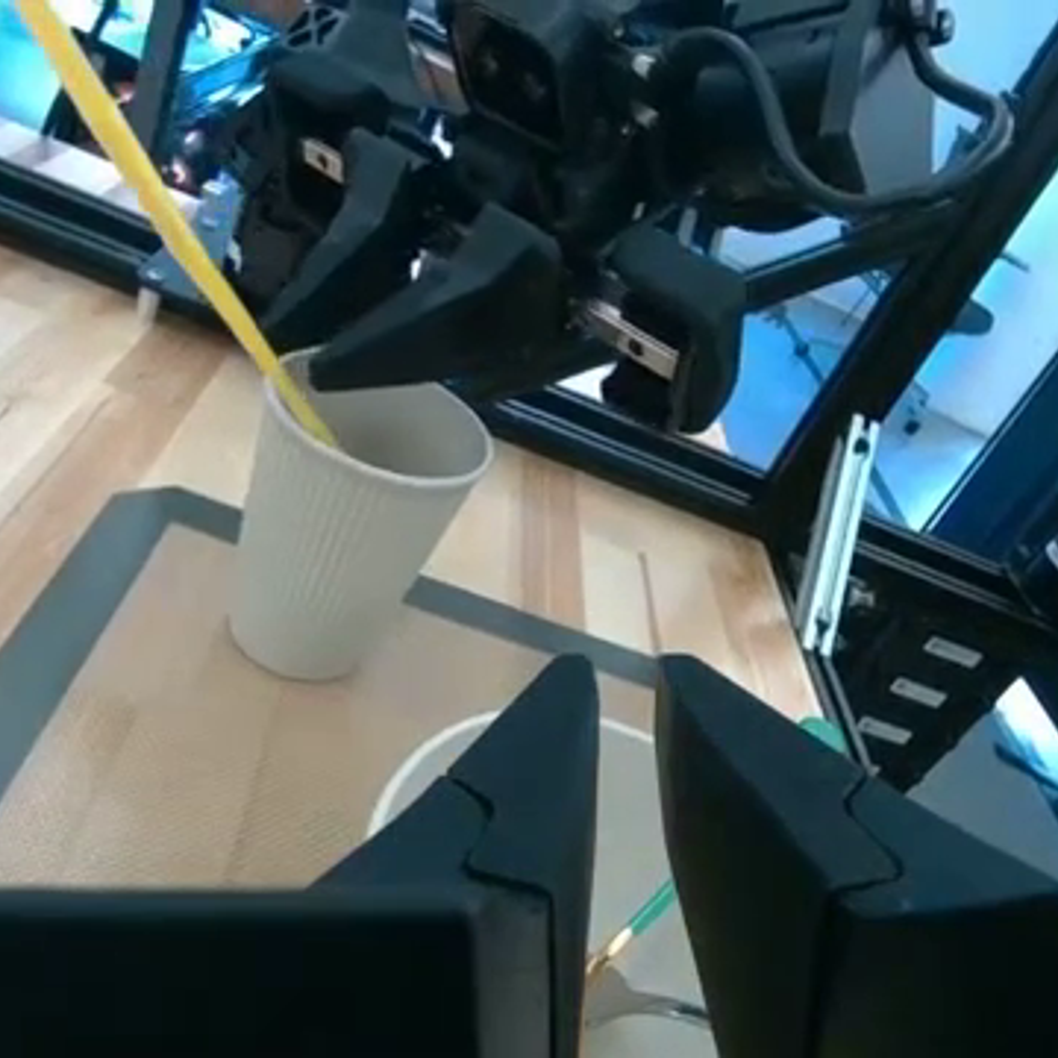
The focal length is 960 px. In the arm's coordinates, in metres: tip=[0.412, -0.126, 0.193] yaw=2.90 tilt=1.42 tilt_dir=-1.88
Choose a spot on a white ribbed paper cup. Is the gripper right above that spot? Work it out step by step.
White ribbed paper cup: at (348, 530)
Where the gripper would land: below the picture
Gap right in the picture ≈ -0.039 m
Gap up in the picture ≈ 0.208 m
Picture right, in the arm's axes = (cos(yaw), sin(yaw)) = (cos(2.90), sin(2.90)) = (-0.971, 0.239)
Picture up, in the arm's axes = (-sin(yaw), cos(yaw)) = (-0.239, -0.971)
Move = gap right × picture right + gap up × picture up = -0.039 × (-0.971, 0.239) + 0.208 × (-0.239, -0.971) = (-0.012, -0.211) m
New position = tip + move = (0.412, -0.126) + (-0.012, -0.211) = (0.400, -0.337) m
Distance to move = √((-0.012)² + (-0.211)²) = 0.211 m
Lined up (within 0.02 m)? 0.211 ≥ 0.02, so no
